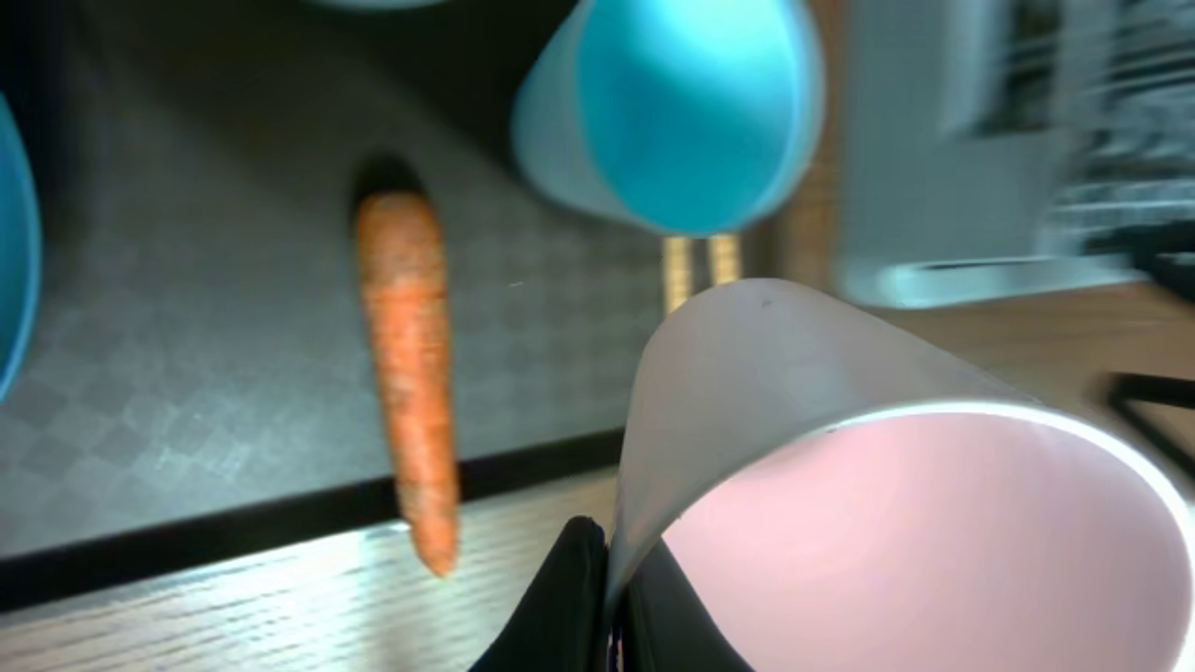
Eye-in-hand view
Query: Measure longest side of the carrot at [400, 241]. A rough figure will do. Tell me briefly.
Result: Somewhere around 129 millimetres.
Query: How much distance lies between the light-blue bowl at [19, 198] and the carrot at [400, 241], point to point? A rough figure will do. Answer in a sentence.
Result: My estimate is 88 millimetres.
Query: The carrot at [400, 241] width? A rough figure will do. Tell me briefly.
Result: Approximately 23 millimetres.
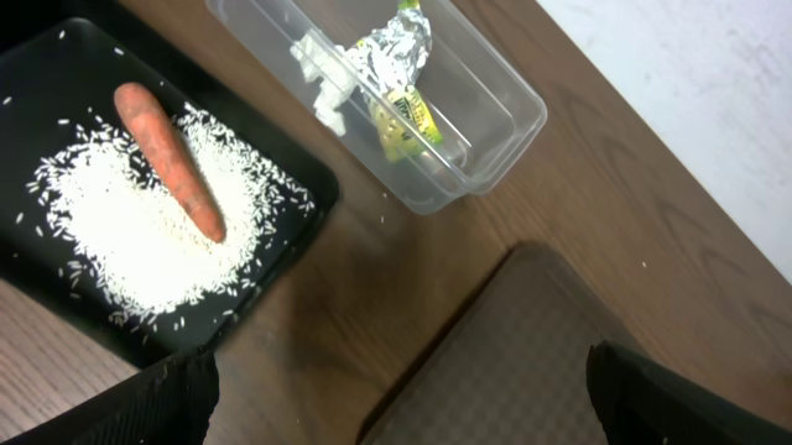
Query: How much distance lies between the carrot at [141, 113] and the black tray at [62, 74], point to point? A rough figure will do. Answer in a sentence.
Result: My estimate is 80 millimetres.
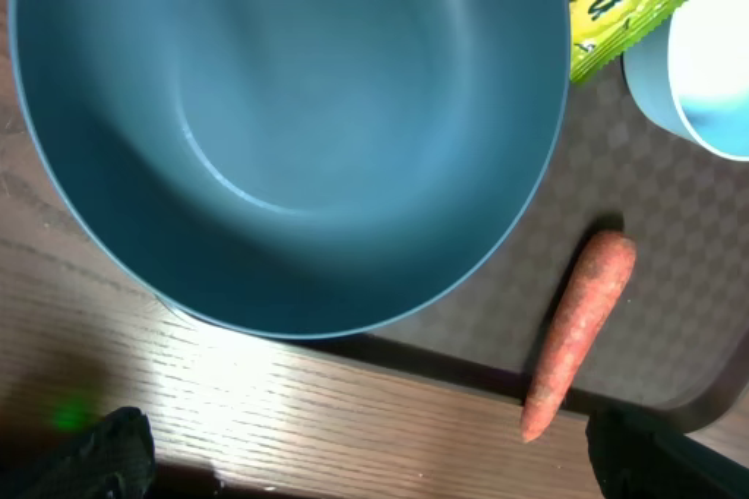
Query: How much distance lies between the yellow-green snack packet at [612, 22] and the brown serving tray at [724, 220], point to point? A rough figure will do. Answer in a sentence.
Result: My estimate is 171 millimetres.
